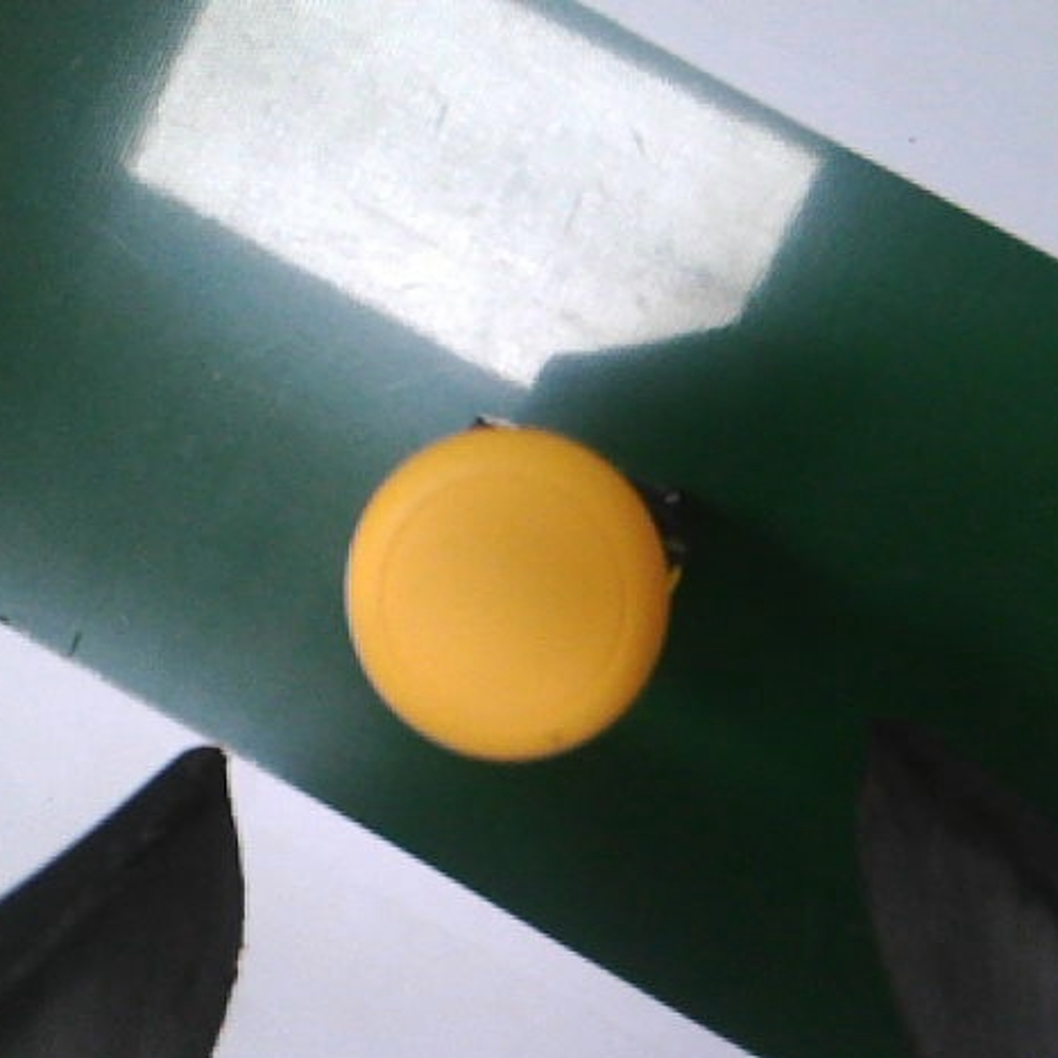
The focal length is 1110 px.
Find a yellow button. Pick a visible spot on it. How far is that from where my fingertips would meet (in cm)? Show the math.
Where the fingertips would meet: at (567, 823), depth ≈ 11.7 cm
Yellow button: at (508, 578), depth ≈ 11.9 cm
Forward = object depth - fingertip depth = 11.9 - 11.7 = 0.2 cm
Right of the fingertips ≈ -0.6 cm
Down from the fingertips ≈ -2.5 cm
Straight-line distance = √(forward² + right² + down²) = √(0.2² + (-0.6)² + (-2.5)²) = 2.6 cm
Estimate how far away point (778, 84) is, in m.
0.255
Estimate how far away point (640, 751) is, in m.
0.203
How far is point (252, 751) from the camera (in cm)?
21.0
